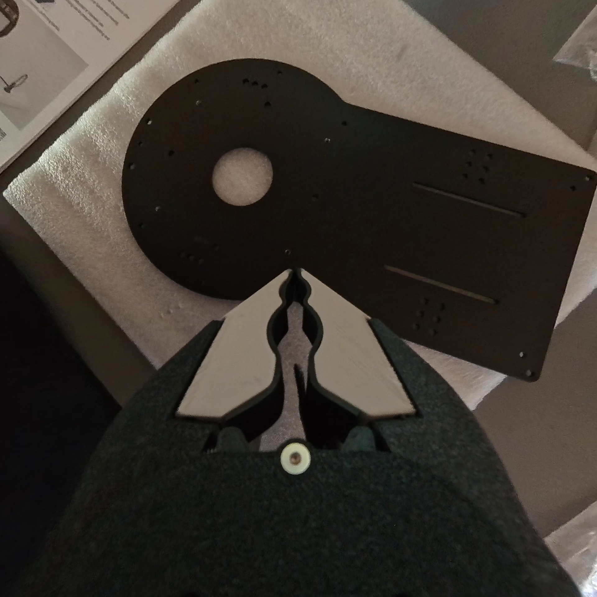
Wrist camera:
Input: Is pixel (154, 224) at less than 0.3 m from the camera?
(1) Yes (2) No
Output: (1)
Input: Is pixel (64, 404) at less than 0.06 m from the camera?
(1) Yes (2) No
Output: (2)
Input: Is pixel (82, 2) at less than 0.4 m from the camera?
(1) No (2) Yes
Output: (2)
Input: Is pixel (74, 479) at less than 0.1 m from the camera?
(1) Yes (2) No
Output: (2)
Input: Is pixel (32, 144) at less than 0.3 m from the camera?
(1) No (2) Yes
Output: (2)
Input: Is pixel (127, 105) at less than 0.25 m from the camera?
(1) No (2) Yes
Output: (2)
